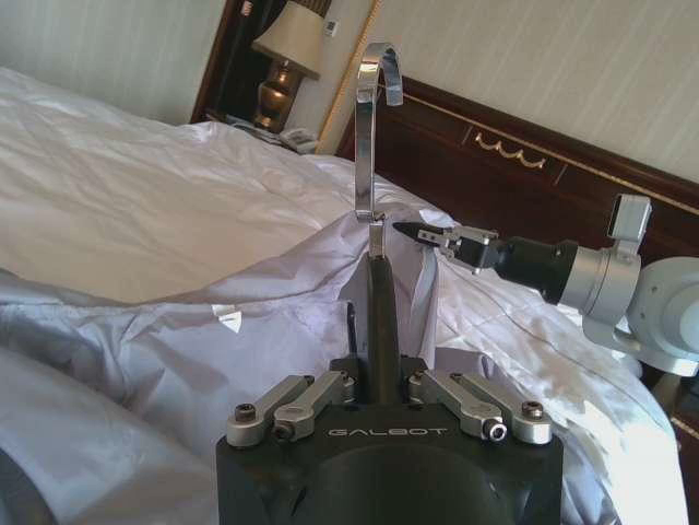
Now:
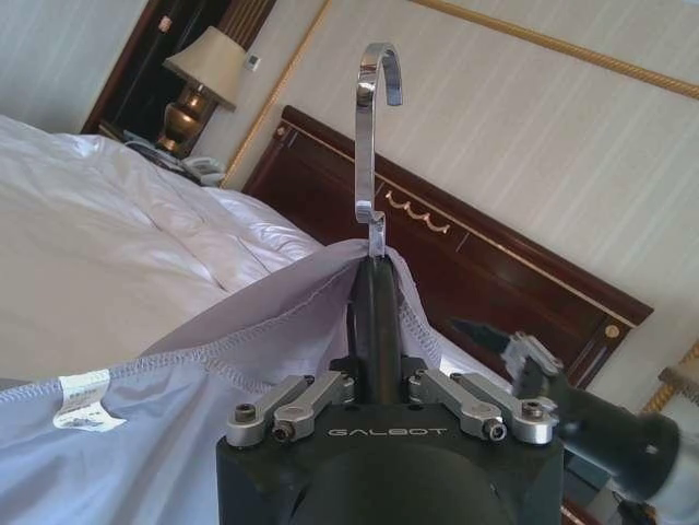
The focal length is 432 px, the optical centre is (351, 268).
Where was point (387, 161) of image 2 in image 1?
[473, 102]
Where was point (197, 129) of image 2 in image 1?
[287, 103]
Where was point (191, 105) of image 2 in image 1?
[280, 81]
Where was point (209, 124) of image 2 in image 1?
[297, 96]
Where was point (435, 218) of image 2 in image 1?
[529, 154]
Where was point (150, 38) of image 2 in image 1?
[235, 24]
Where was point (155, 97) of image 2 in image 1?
[246, 80]
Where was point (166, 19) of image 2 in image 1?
[247, 3]
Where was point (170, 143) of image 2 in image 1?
[266, 120]
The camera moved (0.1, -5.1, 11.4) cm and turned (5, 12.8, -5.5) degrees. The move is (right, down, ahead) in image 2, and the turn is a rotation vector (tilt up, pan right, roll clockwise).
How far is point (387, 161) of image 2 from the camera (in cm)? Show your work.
Match in image 1: (473, 102)
Lens distortion: small
Corrected for the turn = (473, 102) rotated by (-5, -12.8, 5.5) degrees = (384, 157)
Shift in y = 157 − 161 = -4 px, too small to triangulate
Depth ≈ 207.2 cm
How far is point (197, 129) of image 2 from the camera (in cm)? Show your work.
Match in image 1: (287, 103)
Lens distortion: small
Corrected for the turn = (287, 103) rotated by (-5, -12.8, 5.5) degrees = (202, 127)
Shift in x = 202 − 197 = 5 px, too small to triangulate
Depth ≈ 252.6 cm
